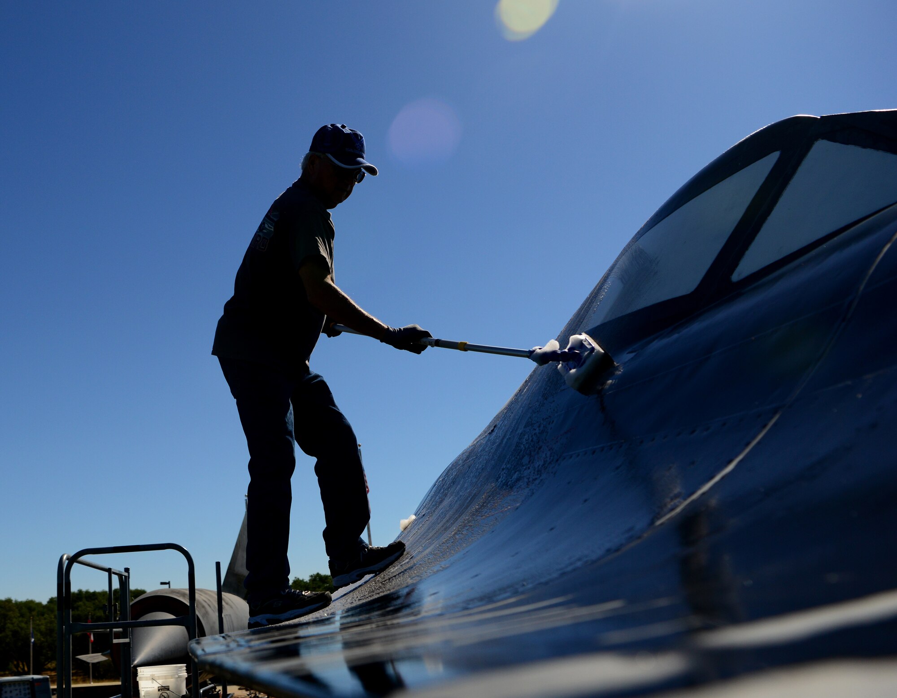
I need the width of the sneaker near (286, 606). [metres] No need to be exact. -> 0.1
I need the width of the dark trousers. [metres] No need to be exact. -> 0.4
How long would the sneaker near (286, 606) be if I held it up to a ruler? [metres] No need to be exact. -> 0.3
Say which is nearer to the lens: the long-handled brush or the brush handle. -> long-handled brush
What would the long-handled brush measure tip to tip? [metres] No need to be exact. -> 0.9
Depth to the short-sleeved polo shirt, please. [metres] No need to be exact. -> 3.8
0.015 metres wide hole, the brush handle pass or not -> no
